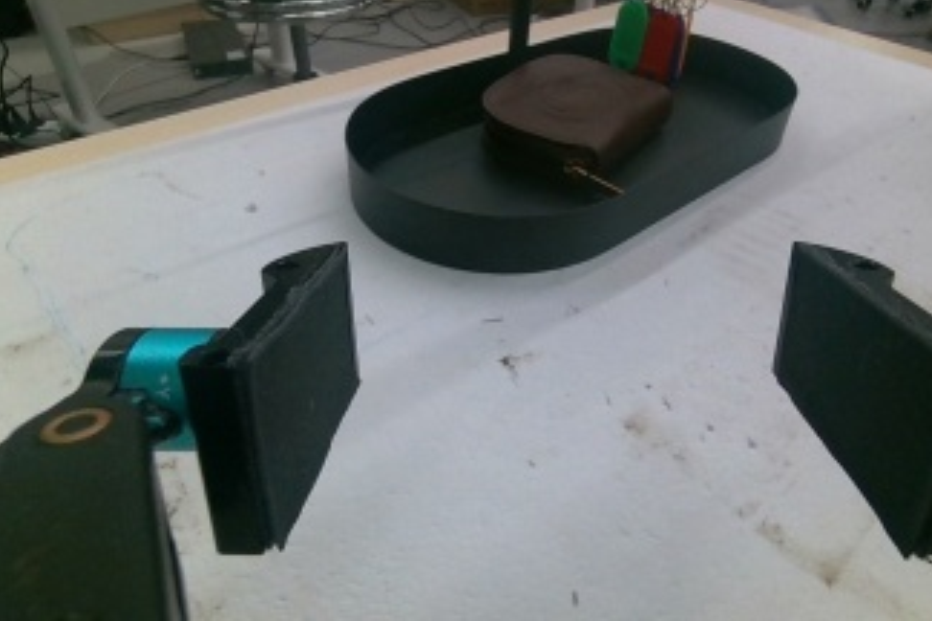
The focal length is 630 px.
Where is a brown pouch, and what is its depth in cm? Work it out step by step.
Location: (576, 110)
Opposite edges: (484, 96), (648, 137)
Span in the image = √((648 - 484)² + (137 - 96)²) = 169 px
Real span ≈ 9.5 cm
Distance = focal length × real span / span in the image = 630 × 9.5 / 169 = 35.4 cm
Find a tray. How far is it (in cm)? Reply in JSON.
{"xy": [476, 217], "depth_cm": 25.4}
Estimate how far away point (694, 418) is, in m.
0.216
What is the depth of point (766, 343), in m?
0.247
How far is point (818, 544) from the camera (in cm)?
18.2
